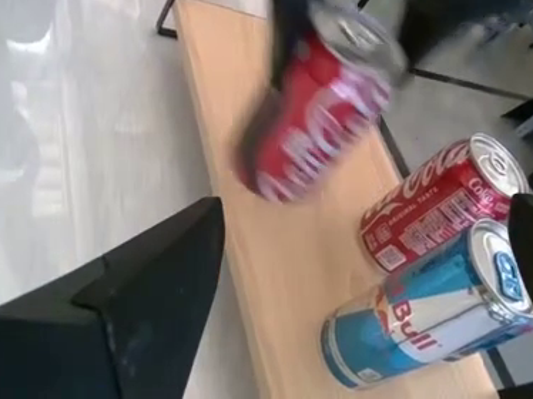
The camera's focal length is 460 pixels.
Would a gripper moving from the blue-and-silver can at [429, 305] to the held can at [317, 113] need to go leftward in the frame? Yes.
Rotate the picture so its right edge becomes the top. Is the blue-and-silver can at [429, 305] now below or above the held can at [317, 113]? Above.
